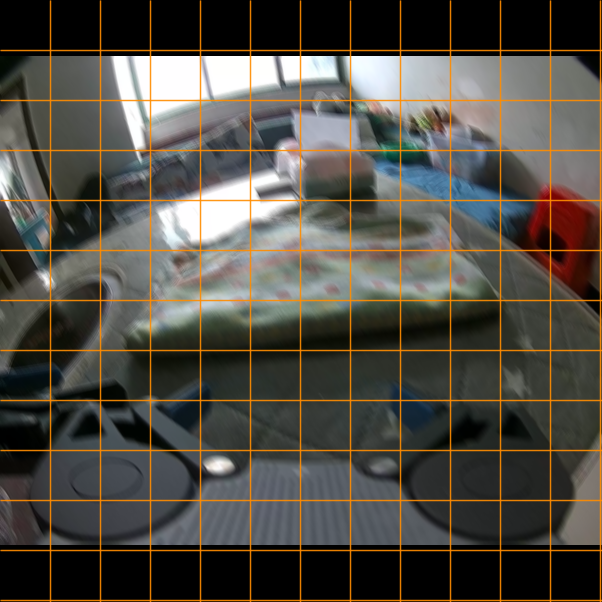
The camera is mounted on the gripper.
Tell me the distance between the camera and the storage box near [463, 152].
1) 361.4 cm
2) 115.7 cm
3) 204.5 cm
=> 2) 115.7 cm
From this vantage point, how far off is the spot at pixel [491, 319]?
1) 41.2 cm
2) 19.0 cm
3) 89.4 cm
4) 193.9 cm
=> 2) 19.0 cm
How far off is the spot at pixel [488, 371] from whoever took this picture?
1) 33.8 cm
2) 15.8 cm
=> 2) 15.8 cm
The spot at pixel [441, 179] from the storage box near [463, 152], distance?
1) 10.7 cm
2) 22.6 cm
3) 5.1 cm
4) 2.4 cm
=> 2) 22.6 cm
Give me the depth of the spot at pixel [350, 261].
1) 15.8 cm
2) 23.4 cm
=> 2) 23.4 cm
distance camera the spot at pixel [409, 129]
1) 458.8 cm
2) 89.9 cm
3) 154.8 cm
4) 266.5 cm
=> 3) 154.8 cm
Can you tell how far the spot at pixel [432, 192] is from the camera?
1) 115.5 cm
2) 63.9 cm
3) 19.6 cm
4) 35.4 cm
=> 1) 115.5 cm
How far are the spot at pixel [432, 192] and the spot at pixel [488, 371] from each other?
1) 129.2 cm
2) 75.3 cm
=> 1) 129.2 cm
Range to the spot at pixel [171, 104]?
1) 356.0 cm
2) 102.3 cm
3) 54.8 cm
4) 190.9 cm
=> 4) 190.9 cm
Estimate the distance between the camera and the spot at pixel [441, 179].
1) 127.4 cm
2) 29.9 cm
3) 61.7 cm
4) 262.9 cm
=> 1) 127.4 cm
